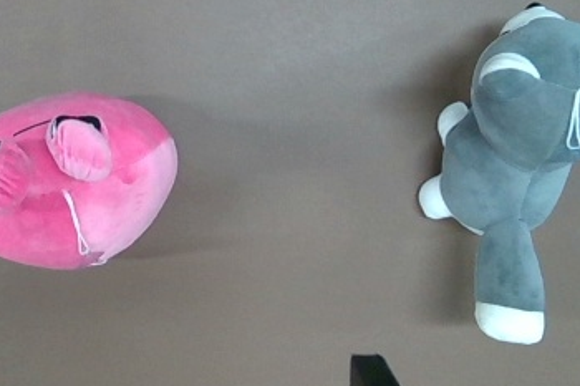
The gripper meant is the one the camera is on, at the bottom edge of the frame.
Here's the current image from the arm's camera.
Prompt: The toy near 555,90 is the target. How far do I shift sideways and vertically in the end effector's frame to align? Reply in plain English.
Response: In the gripper frame, pointing the fingers straight at the toy near 555,90 calls for a shift of 26.7 cm to the right and 5.7 cm up.

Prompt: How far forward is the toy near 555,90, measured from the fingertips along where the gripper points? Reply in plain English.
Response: Measured along the approach axis, the fingertips are short of the toy near 555,90 by 30.1 cm.

